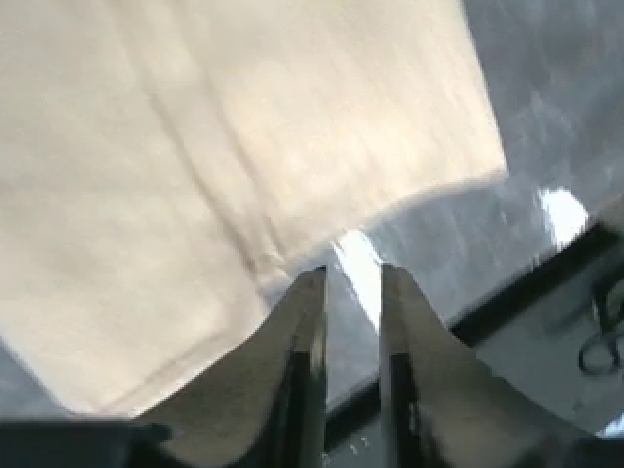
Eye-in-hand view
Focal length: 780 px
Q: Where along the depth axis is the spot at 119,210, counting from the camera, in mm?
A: That's 235 mm.
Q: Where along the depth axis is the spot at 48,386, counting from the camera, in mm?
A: That's 262 mm.
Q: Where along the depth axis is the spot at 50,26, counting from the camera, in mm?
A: That's 206 mm.
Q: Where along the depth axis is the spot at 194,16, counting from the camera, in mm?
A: That's 225 mm.
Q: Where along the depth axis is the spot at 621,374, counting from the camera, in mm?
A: That's 403 mm.
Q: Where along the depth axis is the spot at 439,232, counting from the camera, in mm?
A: That's 306 mm.
